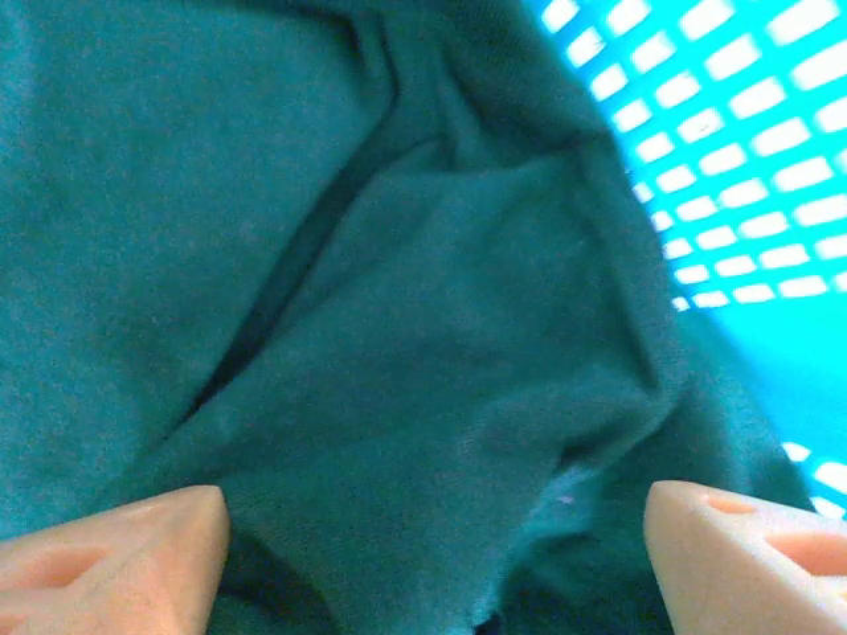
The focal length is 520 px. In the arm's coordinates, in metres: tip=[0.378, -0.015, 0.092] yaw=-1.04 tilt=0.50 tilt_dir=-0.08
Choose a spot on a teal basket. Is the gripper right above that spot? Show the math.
Teal basket: at (719, 93)
Going straight down, the gripper lands at: (437, 506)
Offset right in the image ≈ 0.070 m
Offset up in the image ≈ 0.083 m
Image right, in the arm's axes = (cos(yaw), sin(yaw)) = (cos(-1.04), sin(-1.04)) = (0.506, -0.862)
Image up, in the arm's axes = (-sin(yaw), cos(yaw)) = (0.862, 0.506)
Move = offset right * image right + offset up * image up = 0.070 * (0.506, -0.862) + 0.083 * (0.862, 0.506) = (0.107, -0.018) m
New position = tip + move = (0.378, -0.015) + (0.107, -0.018) = (0.485, -0.033) m
Distance to move = sqrt(0.107^2 + (-0.018)^2) = 0.109 m
Lined up (within 0.02 m)? 0.109 >= 0.02, so no
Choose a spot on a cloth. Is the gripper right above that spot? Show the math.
Cloth: at (334, 271)
Going straight down, the gripper lands at: (437, 506)
Offset right in the image ≈ -0.015 m
Offset up in the image ≈ 0.044 m
Image right, in the arm's axes = (cos(yaw), sin(yaw)) = (cos(-1.04), sin(-1.04)) = (0.506, -0.862)
Image up, in the arm's axes = (-sin(yaw), cos(yaw)) = (0.862, 0.506)
Move = offset right * image right + offset up * image up = -0.015 * (0.506, -0.862) + 0.044 * (0.862, 0.506) = (0.030, 0.035) m
New position = tip + move = (0.378, -0.015) + (0.030, 0.035) = (0.408, 0.020) m
Distance to move = sqrt(0.030^2 + 0.035^2) = 0.046 m
Lined up (within 0.02 m)? 0.046 >= 0.02, so no
